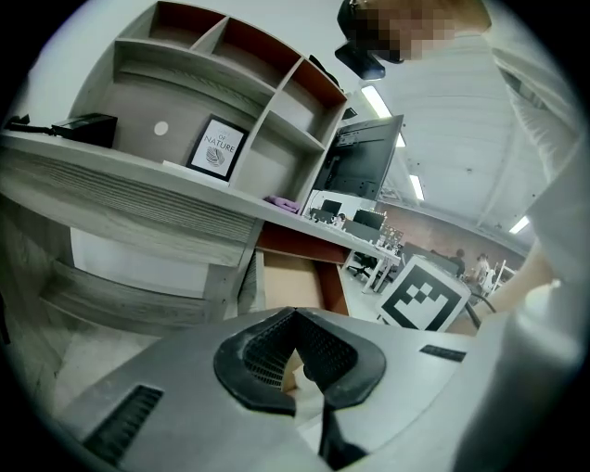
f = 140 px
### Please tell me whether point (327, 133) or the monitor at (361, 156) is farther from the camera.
The monitor at (361, 156)

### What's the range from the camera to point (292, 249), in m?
0.213 metres

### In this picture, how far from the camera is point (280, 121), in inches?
14.9 inches

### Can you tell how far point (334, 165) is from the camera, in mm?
1084 millimetres

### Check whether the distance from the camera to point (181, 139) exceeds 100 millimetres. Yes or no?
Yes

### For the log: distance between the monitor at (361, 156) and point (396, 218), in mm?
4781 millimetres

